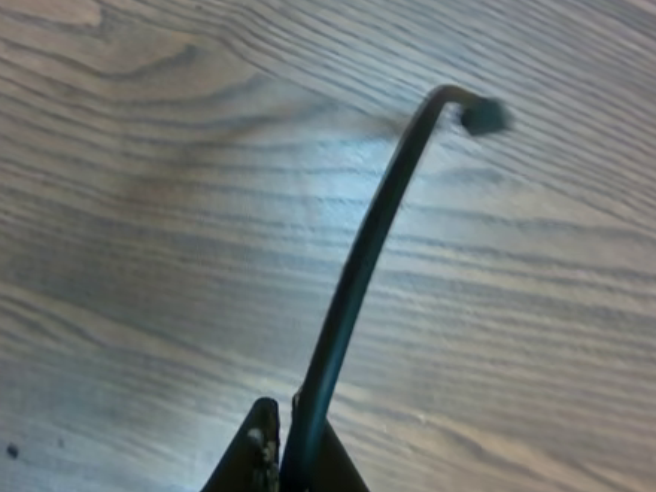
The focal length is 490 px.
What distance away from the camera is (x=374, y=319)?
228 millimetres

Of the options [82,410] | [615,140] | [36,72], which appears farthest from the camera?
[615,140]

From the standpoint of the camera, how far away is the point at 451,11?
0.703ft

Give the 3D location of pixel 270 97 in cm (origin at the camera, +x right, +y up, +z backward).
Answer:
(-2.5, 6.3, -20.5)

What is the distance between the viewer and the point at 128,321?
0.208 metres

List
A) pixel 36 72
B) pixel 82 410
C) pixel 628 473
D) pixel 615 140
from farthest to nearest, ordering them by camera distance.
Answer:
1. pixel 628 473
2. pixel 615 140
3. pixel 82 410
4. pixel 36 72

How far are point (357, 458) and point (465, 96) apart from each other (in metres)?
0.178

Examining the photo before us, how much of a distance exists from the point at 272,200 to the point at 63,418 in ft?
0.447

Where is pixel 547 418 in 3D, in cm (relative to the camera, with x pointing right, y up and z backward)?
(11.1, -8.8, -25.3)

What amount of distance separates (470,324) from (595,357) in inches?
2.79

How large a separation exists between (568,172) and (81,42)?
0.222 meters

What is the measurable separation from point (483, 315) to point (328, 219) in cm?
8.9

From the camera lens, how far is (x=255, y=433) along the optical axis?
75mm

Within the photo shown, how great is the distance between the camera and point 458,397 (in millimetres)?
242

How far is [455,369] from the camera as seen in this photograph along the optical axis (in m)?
0.239

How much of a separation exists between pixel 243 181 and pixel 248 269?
39 millimetres

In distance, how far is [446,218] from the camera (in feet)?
0.745

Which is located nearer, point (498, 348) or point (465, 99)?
point (465, 99)

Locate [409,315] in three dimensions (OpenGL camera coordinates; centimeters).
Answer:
(3.8, -3.3, -23.1)

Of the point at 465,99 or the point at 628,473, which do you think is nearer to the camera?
the point at 465,99

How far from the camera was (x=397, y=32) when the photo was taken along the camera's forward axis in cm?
21.1

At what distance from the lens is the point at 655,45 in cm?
23.3
